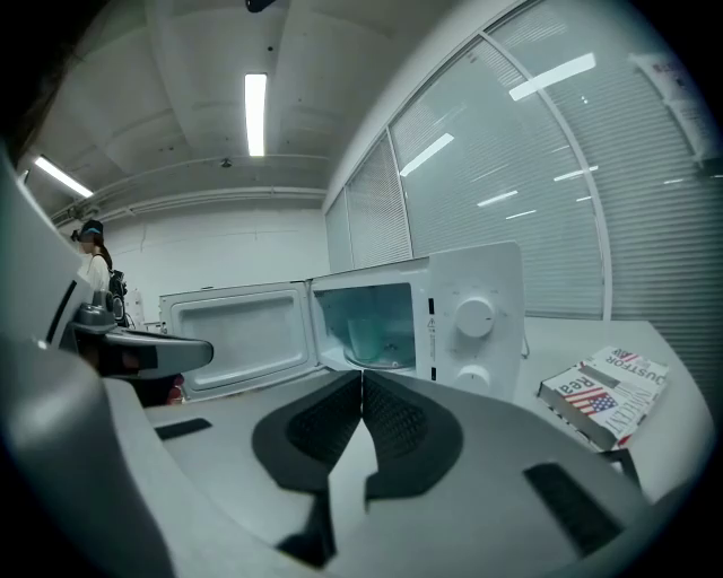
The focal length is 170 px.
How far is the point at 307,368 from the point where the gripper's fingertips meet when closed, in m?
0.377

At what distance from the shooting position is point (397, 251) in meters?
1.397

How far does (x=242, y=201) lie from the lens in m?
2.724

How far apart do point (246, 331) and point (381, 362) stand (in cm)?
31.3

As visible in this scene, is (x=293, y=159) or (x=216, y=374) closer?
(x=216, y=374)

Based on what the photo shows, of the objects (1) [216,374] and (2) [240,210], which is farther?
(2) [240,210]

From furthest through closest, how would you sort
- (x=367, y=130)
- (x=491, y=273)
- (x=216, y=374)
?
(x=367, y=130), (x=216, y=374), (x=491, y=273)

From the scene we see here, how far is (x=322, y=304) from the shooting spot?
454 mm

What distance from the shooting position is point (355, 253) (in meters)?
2.151

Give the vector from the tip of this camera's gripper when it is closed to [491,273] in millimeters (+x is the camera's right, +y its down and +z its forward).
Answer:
(133, -66, 35)

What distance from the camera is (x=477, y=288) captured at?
153 mm

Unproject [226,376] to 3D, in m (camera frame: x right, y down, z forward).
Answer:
(-0.303, 0.200, 0.296)

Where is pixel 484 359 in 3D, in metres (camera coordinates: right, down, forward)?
(0.130, 0.077, 0.150)

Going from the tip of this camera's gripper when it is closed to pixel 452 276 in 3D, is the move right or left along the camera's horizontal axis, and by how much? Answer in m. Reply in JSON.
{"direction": "right", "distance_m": 0.105}

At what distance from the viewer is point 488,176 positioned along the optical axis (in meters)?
0.641

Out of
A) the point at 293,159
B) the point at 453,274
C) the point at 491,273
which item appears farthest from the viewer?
the point at 293,159

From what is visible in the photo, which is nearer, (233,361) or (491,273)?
(491,273)

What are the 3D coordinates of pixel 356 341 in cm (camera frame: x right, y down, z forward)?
(-1.2, 12.3, 37.3)

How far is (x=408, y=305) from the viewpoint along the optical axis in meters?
0.281

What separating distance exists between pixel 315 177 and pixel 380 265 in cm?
359.9

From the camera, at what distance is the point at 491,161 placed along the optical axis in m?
0.603

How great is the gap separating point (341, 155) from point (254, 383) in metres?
2.810

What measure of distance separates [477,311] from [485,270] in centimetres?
4.1

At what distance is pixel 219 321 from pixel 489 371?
0.473 meters

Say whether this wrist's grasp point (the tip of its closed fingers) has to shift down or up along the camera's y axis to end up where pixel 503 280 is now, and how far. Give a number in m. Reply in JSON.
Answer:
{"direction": "up", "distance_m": 0.059}

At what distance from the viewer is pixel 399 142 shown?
3.757 feet

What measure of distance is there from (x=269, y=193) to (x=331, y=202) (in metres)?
1.155
